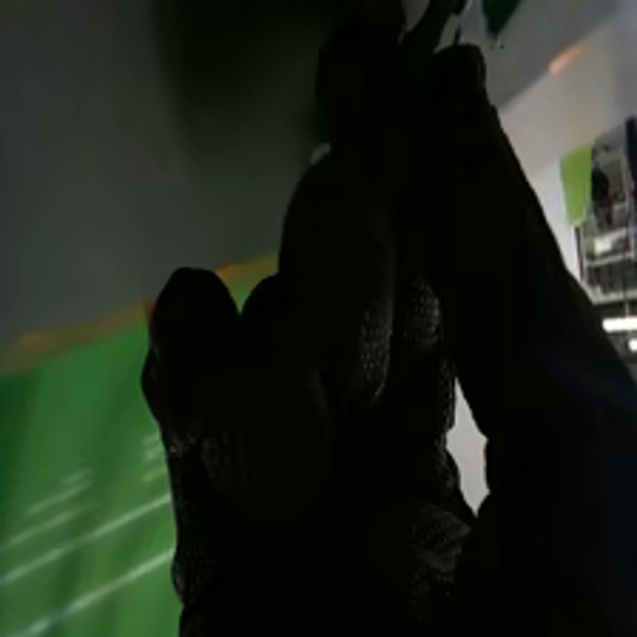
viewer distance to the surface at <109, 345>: 1130 mm
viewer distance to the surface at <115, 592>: 1132 mm
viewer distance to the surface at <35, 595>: 1048 mm
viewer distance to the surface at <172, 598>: 1195 mm
